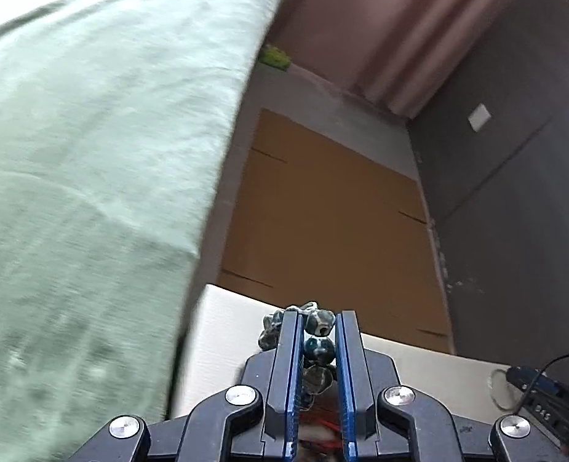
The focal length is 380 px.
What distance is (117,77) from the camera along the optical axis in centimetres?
36.1

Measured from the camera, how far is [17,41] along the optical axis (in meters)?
0.32

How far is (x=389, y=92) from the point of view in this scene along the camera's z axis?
152.2cm

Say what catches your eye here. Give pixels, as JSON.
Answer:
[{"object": "dark green bead bracelet", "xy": [315, 344]}]

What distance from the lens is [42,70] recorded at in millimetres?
314

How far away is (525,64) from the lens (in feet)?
3.32

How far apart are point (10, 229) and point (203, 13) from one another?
489mm

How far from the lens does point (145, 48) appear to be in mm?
415

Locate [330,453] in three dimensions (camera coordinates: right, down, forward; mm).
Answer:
(25, 136, 203)

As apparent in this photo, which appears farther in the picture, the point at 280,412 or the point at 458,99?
the point at 458,99

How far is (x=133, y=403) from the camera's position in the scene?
0.651 feet

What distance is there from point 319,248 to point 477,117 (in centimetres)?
78.9

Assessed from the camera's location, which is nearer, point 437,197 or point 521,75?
point 521,75

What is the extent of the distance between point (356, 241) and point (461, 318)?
38.2 centimetres

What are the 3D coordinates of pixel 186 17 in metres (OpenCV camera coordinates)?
(-0.160, -0.330, 0.512)

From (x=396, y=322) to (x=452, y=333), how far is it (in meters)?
0.21

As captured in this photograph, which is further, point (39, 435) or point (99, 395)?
point (99, 395)

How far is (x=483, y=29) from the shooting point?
1.24 metres
